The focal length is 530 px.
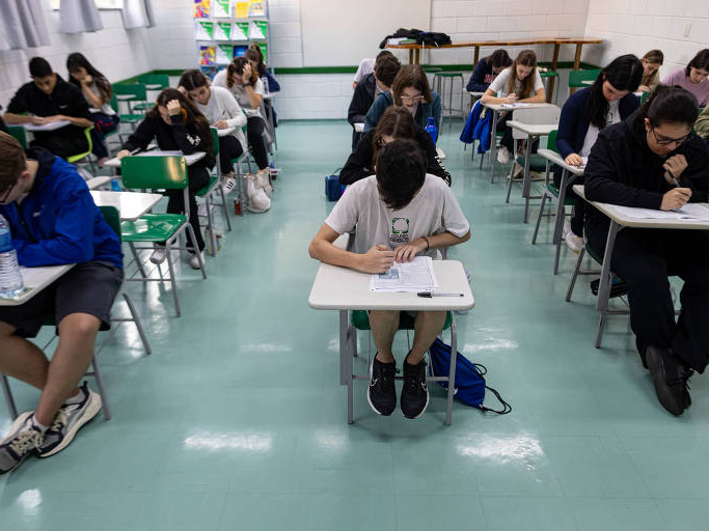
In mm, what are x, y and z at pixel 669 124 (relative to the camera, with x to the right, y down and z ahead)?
(1269, -568, 2168)

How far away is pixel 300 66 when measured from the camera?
8.05 meters

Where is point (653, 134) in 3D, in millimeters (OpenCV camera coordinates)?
(1276, -561, 2291)

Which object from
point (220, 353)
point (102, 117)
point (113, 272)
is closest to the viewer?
point (113, 272)

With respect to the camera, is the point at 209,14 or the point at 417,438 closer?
the point at 417,438

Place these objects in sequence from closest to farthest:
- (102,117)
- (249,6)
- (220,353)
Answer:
(220,353)
(102,117)
(249,6)

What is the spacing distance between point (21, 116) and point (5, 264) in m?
3.40

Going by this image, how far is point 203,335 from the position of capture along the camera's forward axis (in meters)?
2.80

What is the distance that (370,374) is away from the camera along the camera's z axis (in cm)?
238

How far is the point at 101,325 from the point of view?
2060mm

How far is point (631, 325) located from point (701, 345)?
267 mm

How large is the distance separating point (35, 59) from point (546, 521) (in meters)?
5.13

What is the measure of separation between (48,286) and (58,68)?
4.65m

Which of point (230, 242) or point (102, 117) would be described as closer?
point (230, 242)

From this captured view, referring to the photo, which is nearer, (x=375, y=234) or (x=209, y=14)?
(x=375, y=234)

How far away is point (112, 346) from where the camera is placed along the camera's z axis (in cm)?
269

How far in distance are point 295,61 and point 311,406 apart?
687cm

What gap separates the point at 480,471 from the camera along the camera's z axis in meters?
1.92

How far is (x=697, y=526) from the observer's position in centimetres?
170

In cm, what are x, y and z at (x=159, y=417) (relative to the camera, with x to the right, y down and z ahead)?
(-81, 63, 219)

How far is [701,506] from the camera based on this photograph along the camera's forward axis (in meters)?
1.78

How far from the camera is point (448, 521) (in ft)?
5.65

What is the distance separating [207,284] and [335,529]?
2.01 m
